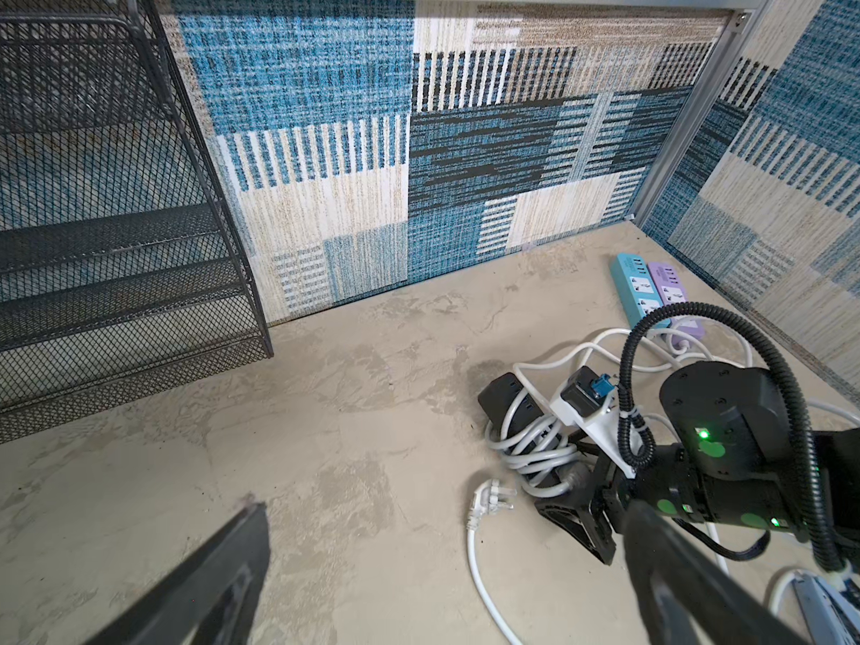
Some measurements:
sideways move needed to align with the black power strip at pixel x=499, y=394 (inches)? Estimate: 2.3 in right.
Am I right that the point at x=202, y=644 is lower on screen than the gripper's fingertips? Yes.
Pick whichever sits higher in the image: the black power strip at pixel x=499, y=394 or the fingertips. In the image, the black power strip at pixel x=499, y=394 appears higher than the fingertips.
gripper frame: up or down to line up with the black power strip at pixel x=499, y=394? Move the gripper down.
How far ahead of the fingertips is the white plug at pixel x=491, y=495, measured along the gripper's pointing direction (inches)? Estimated 8.1 in.
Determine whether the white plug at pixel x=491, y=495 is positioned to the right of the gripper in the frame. yes
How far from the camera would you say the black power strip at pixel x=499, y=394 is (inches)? Depth: 16.5 in.
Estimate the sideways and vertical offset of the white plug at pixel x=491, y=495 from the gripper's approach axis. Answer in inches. It's 1.8 in right and 10.1 in down.
